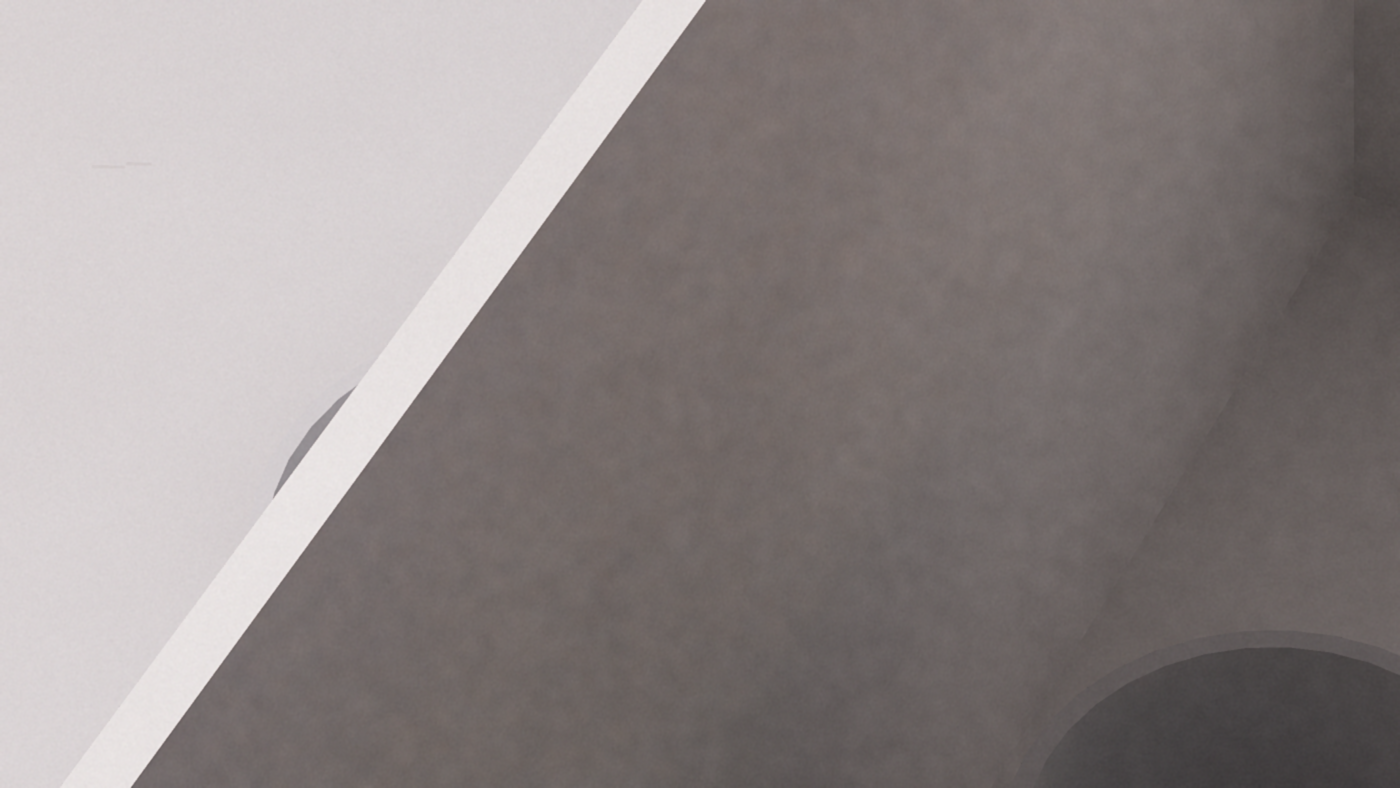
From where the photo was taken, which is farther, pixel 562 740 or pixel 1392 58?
pixel 1392 58

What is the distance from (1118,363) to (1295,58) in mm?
66

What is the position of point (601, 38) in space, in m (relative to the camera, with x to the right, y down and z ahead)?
(-0.017, -0.062, 1.004)

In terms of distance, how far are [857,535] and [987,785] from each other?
97 millimetres

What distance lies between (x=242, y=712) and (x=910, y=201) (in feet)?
0.558

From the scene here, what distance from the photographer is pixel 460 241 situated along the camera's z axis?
0.974 meters

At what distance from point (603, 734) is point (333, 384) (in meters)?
0.205

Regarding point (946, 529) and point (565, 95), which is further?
point (565, 95)

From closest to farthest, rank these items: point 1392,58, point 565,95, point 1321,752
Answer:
point 1321,752 < point 1392,58 < point 565,95

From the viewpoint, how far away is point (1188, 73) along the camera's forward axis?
33.93 inches

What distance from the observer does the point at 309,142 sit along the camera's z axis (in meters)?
0.993

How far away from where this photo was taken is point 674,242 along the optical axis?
70.5cm

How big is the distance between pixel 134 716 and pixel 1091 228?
258 millimetres

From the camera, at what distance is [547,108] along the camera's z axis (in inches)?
39.12

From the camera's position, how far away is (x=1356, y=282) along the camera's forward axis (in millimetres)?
946

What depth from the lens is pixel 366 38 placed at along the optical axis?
100.9 centimetres

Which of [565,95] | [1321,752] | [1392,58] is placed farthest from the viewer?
[565,95]

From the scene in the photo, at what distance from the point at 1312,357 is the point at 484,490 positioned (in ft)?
0.947

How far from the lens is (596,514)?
0.709 m

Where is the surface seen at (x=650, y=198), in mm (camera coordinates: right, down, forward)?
(-6, -24, 694)

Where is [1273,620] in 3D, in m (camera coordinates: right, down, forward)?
(0.090, 0.035, 0.899)

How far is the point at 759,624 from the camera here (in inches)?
30.35
